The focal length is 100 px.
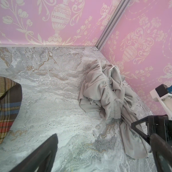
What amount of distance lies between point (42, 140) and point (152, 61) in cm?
58.6

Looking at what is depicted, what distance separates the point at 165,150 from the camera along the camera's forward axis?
0.211 ft

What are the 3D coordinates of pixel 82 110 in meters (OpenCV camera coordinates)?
(-0.009, 0.074, 0.324)

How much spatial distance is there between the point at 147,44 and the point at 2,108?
620 mm

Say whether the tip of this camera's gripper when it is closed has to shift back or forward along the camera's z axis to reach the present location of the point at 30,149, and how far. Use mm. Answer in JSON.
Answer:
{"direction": "forward", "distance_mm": 130}

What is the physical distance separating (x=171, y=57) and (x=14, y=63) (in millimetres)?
652

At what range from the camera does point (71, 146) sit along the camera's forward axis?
25.3 centimetres

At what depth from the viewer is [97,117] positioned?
0.331m

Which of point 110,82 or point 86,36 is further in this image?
point 86,36

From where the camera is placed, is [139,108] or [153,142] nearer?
[153,142]

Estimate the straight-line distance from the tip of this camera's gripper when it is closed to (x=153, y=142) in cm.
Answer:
4.7

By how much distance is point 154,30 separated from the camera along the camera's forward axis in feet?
1.454

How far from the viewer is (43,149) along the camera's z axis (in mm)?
82

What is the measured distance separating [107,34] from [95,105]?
48.1 centimetres

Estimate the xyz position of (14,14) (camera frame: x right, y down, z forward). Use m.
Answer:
(-0.201, -0.195, 0.320)

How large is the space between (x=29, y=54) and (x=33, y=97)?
6.10 inches

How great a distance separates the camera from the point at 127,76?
613mm

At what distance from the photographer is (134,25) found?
50.4 cm

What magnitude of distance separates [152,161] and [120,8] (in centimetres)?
69.6

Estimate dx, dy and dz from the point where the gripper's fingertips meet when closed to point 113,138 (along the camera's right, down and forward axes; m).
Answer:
(0.075, 0.112, 0.216)

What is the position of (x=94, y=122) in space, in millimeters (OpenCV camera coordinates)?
(30, 111, 316)

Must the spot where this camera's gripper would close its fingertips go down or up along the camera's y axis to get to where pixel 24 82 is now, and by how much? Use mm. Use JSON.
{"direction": "up", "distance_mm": 58}

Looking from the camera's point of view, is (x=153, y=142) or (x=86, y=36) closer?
(x=153, y=142)

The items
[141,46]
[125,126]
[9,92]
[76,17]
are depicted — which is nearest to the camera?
[9,92]

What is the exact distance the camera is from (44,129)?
25.3 cm

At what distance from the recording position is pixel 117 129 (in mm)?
335

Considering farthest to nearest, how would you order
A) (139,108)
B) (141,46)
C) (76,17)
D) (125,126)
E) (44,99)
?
(141,46), (139,108), (76,17), (125,126), (44,99)
